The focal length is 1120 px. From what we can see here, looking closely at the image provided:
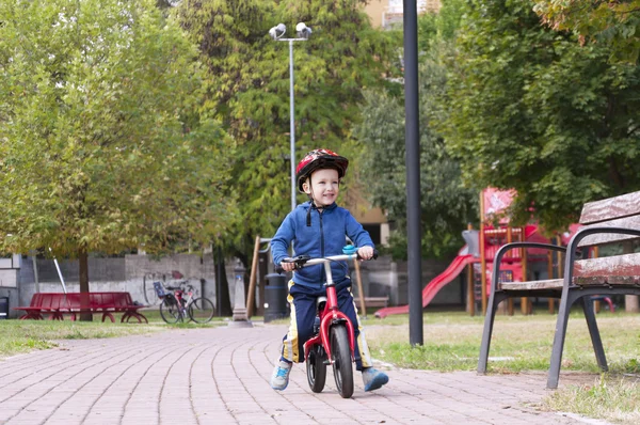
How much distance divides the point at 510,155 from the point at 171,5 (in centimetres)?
1846

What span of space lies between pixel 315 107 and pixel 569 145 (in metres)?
14.9

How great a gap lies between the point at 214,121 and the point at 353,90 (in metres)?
8.17

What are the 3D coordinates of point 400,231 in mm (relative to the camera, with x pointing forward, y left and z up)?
(41406, -2983, -691)

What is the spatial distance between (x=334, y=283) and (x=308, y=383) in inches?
41.8

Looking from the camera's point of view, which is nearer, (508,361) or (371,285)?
(508,361)

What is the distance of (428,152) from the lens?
3862cm

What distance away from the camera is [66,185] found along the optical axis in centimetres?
2562

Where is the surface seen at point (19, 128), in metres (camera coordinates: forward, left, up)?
(25.70, 6.90, 1.93)

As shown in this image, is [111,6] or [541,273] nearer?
[111,6]

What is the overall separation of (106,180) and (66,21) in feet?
15.0

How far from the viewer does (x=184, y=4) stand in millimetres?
38188

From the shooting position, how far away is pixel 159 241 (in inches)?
1161

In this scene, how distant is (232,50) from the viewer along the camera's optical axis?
37.9m

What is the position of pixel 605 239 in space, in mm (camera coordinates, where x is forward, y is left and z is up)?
(8297, -2118, -202)

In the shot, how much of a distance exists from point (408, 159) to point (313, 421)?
17.1 feet

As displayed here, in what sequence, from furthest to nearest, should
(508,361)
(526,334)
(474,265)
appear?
(474,265) → (526,334) → (508,361)

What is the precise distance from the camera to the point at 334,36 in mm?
38344

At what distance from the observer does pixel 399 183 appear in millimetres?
38656

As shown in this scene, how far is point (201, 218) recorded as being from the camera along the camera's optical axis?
30422 millimetres

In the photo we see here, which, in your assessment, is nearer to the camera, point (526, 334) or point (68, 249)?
point (526, 334)

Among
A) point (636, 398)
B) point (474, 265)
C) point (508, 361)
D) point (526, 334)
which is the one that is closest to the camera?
point (636, 398)

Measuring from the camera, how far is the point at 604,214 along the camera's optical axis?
823 centimetres
